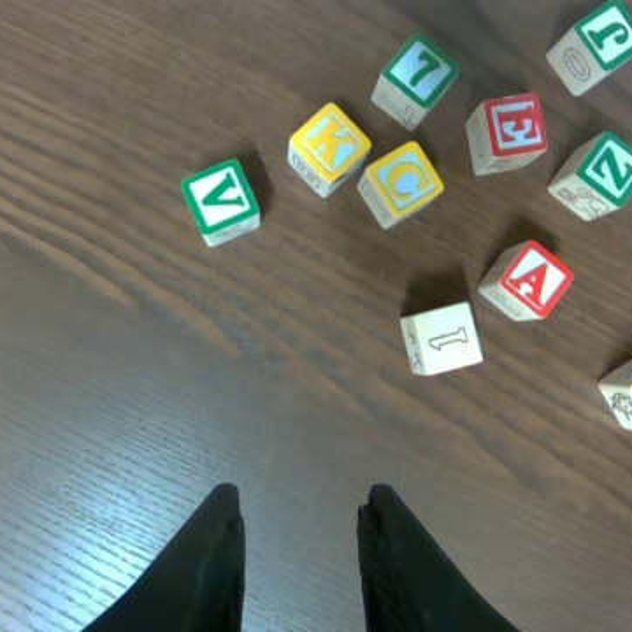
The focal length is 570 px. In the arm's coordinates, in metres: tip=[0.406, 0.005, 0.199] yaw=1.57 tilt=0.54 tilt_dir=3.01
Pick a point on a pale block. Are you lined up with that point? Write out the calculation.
Pale block: pixel (439, 330)
Where the gripper would land: (264, 412)
Offset right in the picture ≈ 0.083 m
Offset up in the picture ≈ 0.042 m
Picture right, in the arm's axes = (cos(yaw), sin(yaw)) = (cos(1.57), sin(1.57)) = (0.001, 1.000)
Picture up, in the arm's axes = (-sin(yaw), cos(yaw)) = (-1.000, 0.001)
Move = offset right * picture right + offset up * picture up = 0.083 * (0.001, 1.000) + 0.042 * (-1.000, 0.001) = (-0.042, 0.083) m
Target = tip + move = (0.406, 0.005) + (-0.042, 0.083) = (0.364, 0.088) m
Distance to move = sqrt((-0.042)^2 + 0.083^2) = 0.093 m
Lined up (within 0.02 m)? 0.093 >= 0.02, so no
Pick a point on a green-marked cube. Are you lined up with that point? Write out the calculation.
Green-marked cube: pixel (216, 190)
Where the gripper would land: (264, 412)
Offset right in the picture ≈ -0.025 m
Offset up in the picture ≈ 0.108 m
Picture right, in the arm's axes = (cos(yaw), sin(yaw)) = (cos(1.57), sin(1.57)) = (0.001, 1.000)
Picture up, in the arm's axes = (-sin(yaw), cos(yaw)) = (-1.000, 0.001)
Move = offset right * picture right + offset up * picture up = -0.025 * (0.001, 1.000) + 0.108 * (-1.000, 0.001) = (-0.108, -0.025) m
Target = tip + move = (0.406, 0.005) + (-0.108, -0.025) = (0.298, -0.020) m
Distance to move = sqrt((-0.108)^2 + (-0.025)^2) = 0.111 m
Lined up (within 0.02 m)? 0.111 >= 0.02, so no
